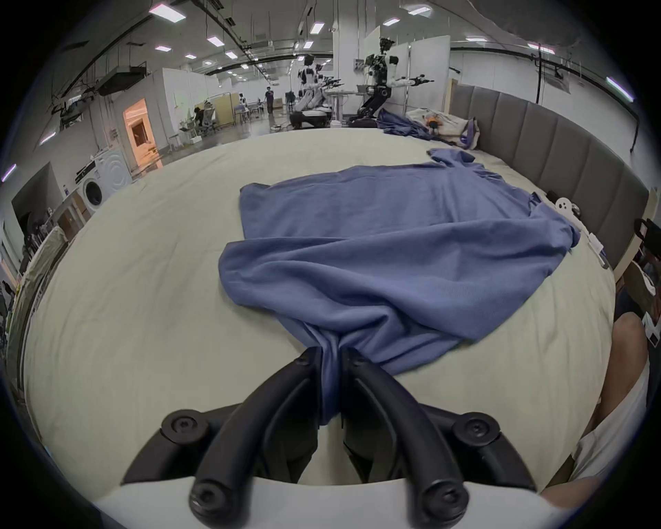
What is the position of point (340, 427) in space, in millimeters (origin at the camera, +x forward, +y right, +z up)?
(87, 6, -92)

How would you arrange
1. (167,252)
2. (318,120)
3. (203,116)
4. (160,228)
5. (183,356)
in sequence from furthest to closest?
(203,116), (318,120), (160,228), (167,252), (183,356)

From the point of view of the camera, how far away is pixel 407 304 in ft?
0.392

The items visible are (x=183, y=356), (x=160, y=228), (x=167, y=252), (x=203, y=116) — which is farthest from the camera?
(x=203, y=116)

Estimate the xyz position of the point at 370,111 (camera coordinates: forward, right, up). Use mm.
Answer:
(1934, 497, 1943)

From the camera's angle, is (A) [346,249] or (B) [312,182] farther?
(B) [312,182]

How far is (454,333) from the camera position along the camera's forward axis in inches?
4.45

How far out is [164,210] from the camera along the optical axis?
0.281 meters

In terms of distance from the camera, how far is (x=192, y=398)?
0.305 ft

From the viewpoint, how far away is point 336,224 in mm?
215

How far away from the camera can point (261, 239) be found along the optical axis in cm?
16.5

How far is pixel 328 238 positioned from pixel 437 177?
0.953 feet

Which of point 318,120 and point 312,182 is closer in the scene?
point 312,182

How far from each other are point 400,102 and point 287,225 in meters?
3.811

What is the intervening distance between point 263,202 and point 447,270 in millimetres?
233

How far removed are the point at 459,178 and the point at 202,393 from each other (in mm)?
508

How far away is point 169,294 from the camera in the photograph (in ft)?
0.500

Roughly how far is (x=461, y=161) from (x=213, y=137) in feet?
19.585

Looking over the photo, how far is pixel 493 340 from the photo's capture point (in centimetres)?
11.6

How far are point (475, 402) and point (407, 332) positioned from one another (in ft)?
0.249

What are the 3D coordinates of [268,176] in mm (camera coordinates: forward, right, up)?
(332, -117, 167)

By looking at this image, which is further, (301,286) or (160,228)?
(160,228)

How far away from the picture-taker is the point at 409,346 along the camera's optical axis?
0.367 feet
